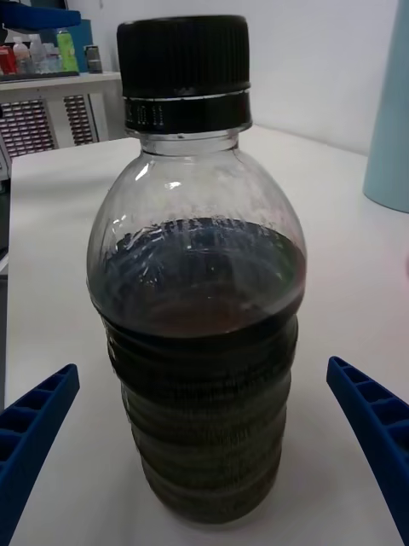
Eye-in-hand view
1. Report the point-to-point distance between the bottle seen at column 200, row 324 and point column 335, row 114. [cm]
70.7 cm.
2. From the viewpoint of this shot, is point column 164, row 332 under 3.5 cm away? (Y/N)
N.
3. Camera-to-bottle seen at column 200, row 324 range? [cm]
7.9 cm.
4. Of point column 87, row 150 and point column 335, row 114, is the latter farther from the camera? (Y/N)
N.
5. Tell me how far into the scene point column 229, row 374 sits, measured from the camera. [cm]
8.8 cm.
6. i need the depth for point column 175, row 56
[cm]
6.7 cm.
